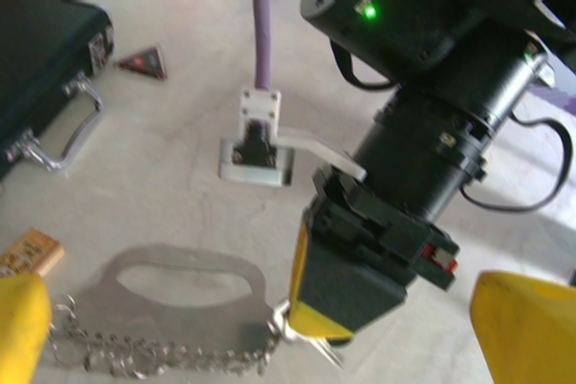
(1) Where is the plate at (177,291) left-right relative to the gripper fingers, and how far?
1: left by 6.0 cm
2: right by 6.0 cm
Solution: 1
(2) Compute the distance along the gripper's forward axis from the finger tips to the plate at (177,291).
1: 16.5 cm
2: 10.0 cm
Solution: 1
